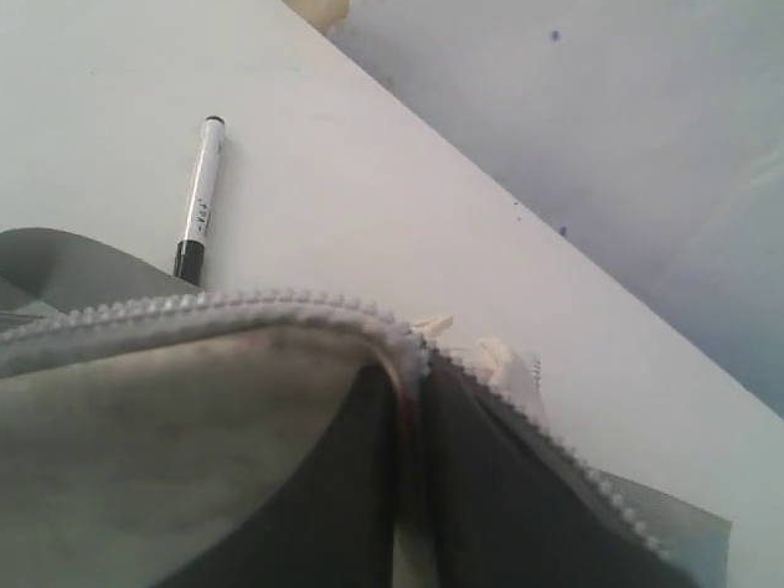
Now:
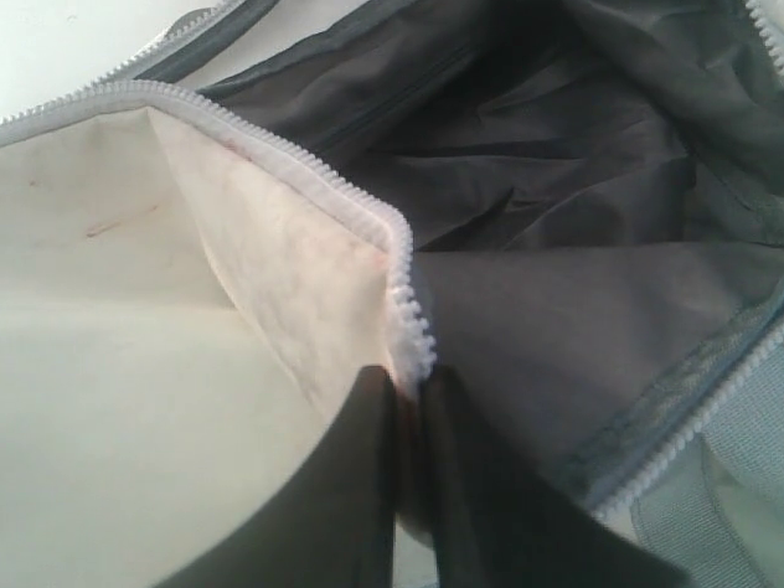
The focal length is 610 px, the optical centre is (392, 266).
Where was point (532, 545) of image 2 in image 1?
on the gripper
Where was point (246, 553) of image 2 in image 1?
on the gripper
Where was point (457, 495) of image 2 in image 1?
on the gripper
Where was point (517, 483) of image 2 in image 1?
on the gripper
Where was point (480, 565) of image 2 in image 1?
on the gripper
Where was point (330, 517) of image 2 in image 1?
on the gripper
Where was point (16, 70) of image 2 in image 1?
out of view
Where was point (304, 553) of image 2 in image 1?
on the gripper
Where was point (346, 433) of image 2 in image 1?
on the gripper
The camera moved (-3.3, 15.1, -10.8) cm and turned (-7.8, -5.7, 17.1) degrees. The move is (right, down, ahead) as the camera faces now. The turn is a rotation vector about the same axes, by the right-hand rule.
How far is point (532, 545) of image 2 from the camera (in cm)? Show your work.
Match in image 1: it moves with the camera, so can't triangulate
Estimated depth: about 6.3 cm
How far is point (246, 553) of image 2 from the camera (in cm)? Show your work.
Match in image 1: it moves with the camera, so can't triangulate
Estimated depth: about 6.3 cm
